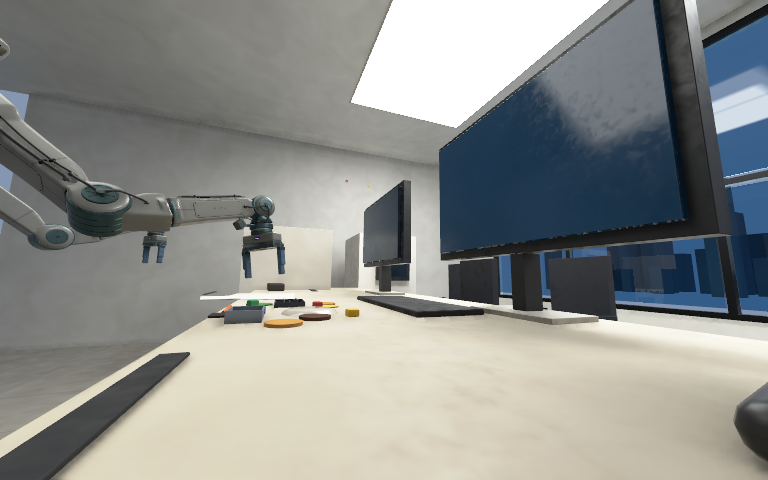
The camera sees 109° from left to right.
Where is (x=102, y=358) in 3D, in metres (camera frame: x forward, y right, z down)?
(2.901, -2.962, 1.247)

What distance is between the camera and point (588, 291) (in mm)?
2002

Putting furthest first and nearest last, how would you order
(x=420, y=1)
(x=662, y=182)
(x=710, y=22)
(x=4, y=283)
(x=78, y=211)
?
(x=4, y=283) → (x=710, y=22) → (x=420, y=1) → (x=662, y=182) → (x=78, y=211)

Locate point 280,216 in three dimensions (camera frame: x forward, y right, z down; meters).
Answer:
(4.346, -1.631, -0.370)

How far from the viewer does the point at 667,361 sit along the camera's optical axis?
1.440 ft

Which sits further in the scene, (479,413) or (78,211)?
(78,211)

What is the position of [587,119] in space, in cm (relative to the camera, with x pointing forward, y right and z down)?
(76.0, 56.1, -33.2)

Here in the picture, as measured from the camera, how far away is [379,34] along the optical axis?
100.04 inches

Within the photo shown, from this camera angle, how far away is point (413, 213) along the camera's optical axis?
17.051 ft

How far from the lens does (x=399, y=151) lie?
16.135 ft

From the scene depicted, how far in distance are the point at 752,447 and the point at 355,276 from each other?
3.456m

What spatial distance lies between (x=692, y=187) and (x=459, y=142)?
0.873 m

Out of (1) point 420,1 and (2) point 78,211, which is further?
(1) point 420,1

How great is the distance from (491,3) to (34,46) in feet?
14.405

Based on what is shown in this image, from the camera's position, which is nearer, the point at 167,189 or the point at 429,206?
the point at 167,189

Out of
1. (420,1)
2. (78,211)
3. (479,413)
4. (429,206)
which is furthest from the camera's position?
(429,206)

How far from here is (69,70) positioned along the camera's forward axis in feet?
10.073

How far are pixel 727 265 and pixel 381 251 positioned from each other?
2787 mm

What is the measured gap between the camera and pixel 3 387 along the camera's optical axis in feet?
7.006

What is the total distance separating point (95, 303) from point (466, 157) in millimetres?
4686

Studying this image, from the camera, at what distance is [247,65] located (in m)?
2.959

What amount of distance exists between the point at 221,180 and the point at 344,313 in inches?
159.74

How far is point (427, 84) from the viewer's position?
318.6 cm
